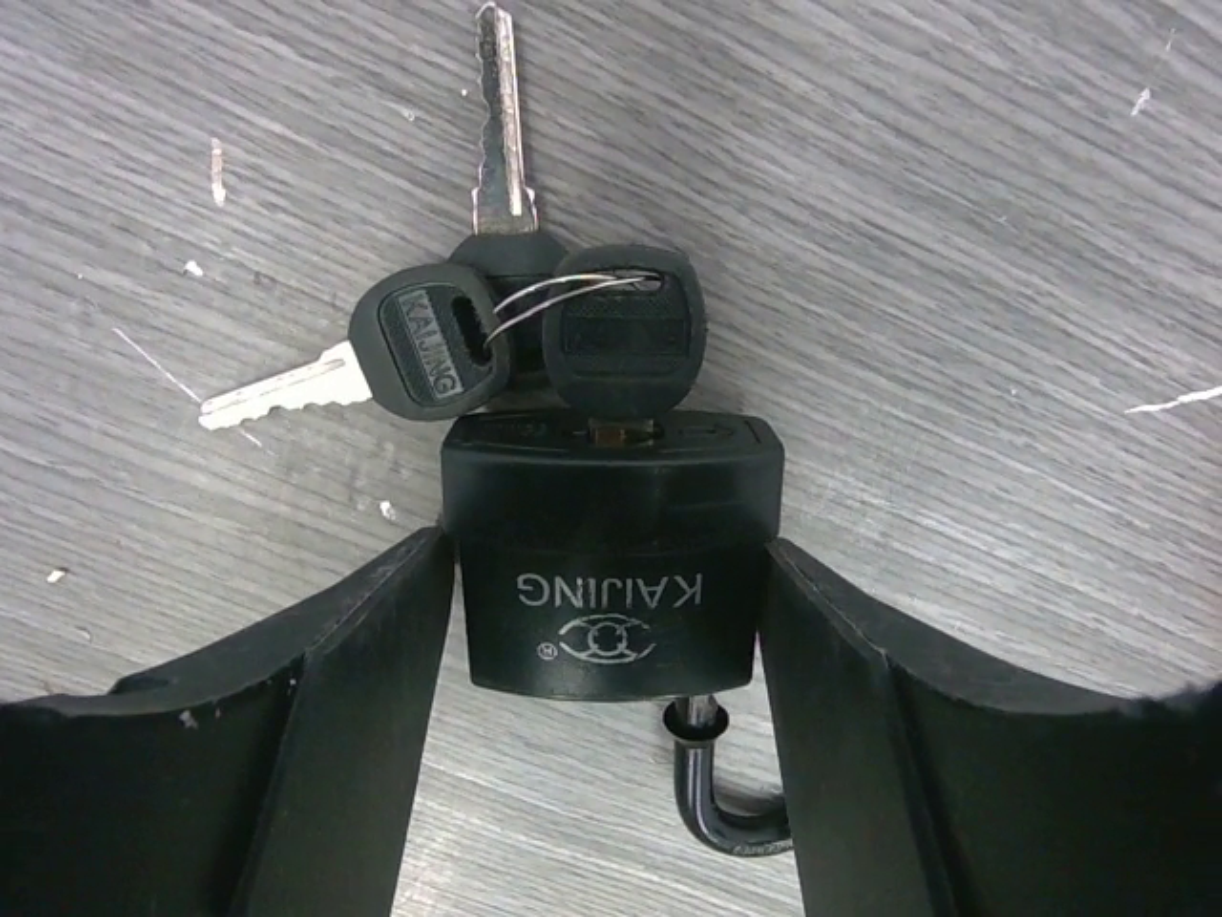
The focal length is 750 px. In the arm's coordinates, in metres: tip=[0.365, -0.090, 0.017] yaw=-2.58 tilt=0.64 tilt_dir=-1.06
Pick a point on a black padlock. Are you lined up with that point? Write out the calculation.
Black padlock: pixel (608, 574)
Going straight down, the gripper lands at: (600, 547)
Error right in the picture ≈ 0.000 m
Error up in the picture ≈ 0.005 m (as if seen from straight overhead; perspective puts the point's pixel below the landing spot)
Picture right, in the arm's axes = (cos(yaw), sin(yaw)) = (cos(-2.58), sin(-2.58)) = (-0.846, -0.533)
Picture up, in the arm's axes = (-sin(yaw), cos(yaw)) = (0.533, -0.846)
Move = error right * picture right + error up * picture up = 0.000 * (-0.846, -0.533) + 0.005 * (0.533, -0.846) = (0.003, -0.004) m
New position = tip + move = (0.365, -0.090) + (0.003, -0.004) = (0.368, -0.094) m
Length of the move = sqrt(0.003^2 + (-0.004)^2) = 0.005 m
Lined up (within 0.02 m)? 0.005 < 0.02, so yes
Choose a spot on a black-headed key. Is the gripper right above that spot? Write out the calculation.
Black-headed key: pixel (621, 344)
Going straight down, the gripper lands at: (600, 547)
Error right in the picture ≈ 0.001 m
Error up in the picture ≈ 0.042 m
Picture right, in the arm's axes = (cos(yaw), sin(yaw)) = (cos(-2.58), sin(-2.58)) = (-0.846, -0.533)
Picture up, in the arm's axes = (-sin(yaw), cos(yaw)) = (0.533, -0.846)
Move = error right * picture right + error up * picture up = 0.001 * (-0.846, -0.533) + 0.042 * (0.533, -0.846) = (0.022, -0.036) m
New position = tip + move = (0.365, -0.090) + (0.022, -0.036) = (0.387, -0.126) m
Length of the move = sqrt(0.022^2 + (-0.036)^2) = 0.042 m
Lined up (within 0.02 m)? 0.042 >= 0.02, so no
